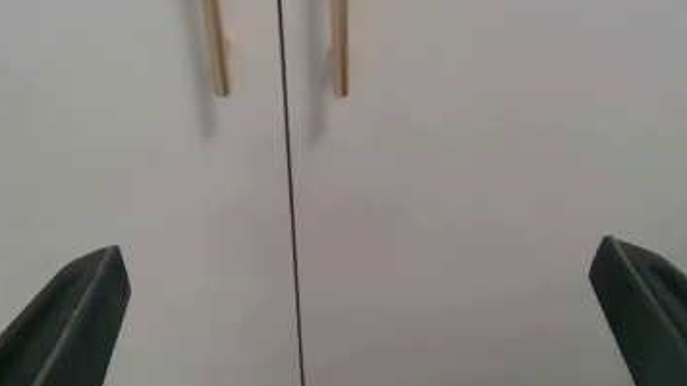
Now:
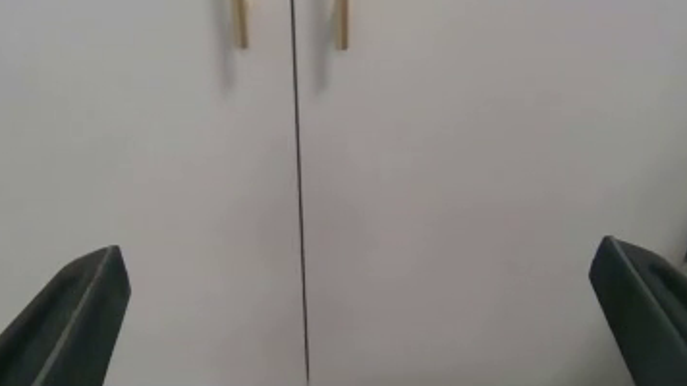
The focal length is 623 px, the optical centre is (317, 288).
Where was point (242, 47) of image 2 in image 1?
[223, 94]
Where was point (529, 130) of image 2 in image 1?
[559, 181]
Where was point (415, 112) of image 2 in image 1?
[427, 162]
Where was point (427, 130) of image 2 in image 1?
[440, 182]
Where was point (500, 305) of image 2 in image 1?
[520, 366]
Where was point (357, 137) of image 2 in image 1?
[360, 190]
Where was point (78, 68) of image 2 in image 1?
[33, 115]
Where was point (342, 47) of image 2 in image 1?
[341, 93]
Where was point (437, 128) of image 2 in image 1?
[451, 179]
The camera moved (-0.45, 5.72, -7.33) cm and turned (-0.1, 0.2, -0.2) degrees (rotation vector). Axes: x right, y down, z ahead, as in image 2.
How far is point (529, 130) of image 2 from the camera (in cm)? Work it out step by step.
Match in image 1: (559, 181)
Lens distortion: small
With the camera's turn undone = (559, 181) rotated by (0.1, -0.2, 0.2) degrees = (557, 181)
Parallax in y = 181 - 130 = 51 px
Pixels from centre = 181 - 288 = -107 px
Depth = (focal length * move down - pixels from centre * move ahead) / parallax = (623 * 5.72 - (-107) * (-7.33)) / 51 = (3563.56 - 784.31) / 51 = 2779.25 / 51 = 54.5 cm
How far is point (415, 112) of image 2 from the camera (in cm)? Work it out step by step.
Match in image 1: (427, 162)
Lens distortion: small
With the camera's turn undone = (427, 162) rotated by (0.1, -0.2, 0.2) degrees = (425, 161)
Parallax in y = 161 - 112 = 49 px
Pixels from centre = 161 - 288 = -127 px
Depth = (focal length * move down - pixels from centre * move ahead) / parallax = (623 * 5.72 - (-127) * (-7.33)) / 49 = (3563.56 - 930.91) / 49 = 2632.65 / 49 = 53.7 cm
